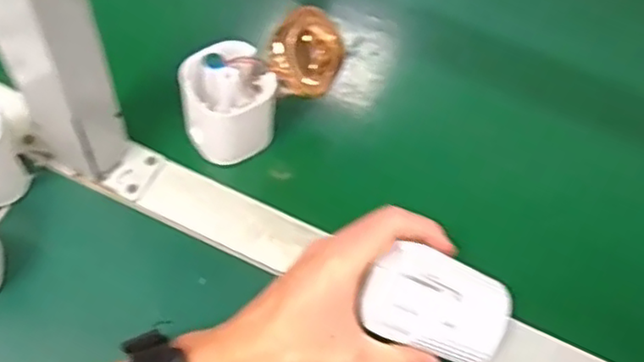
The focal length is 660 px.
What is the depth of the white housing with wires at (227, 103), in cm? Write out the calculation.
Edge pixels: (227, 40), (227, 167)
Real size ~ 8.6 cm
Apparent size = 167 - 40 = 127 px
Distance from the camera = focal length * real size / apparent size = 660 * 8.6 / 127 = 44.7 cm
